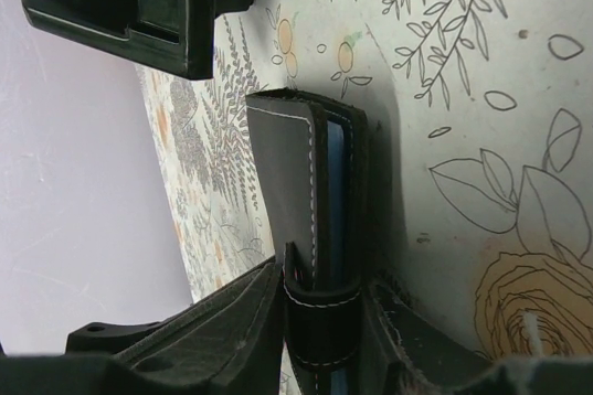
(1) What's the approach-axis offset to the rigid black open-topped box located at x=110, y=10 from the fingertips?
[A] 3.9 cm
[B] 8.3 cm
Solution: [B] 8.3 cm
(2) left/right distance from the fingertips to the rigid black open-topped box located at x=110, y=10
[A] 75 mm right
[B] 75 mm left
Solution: [B] 75 mm left
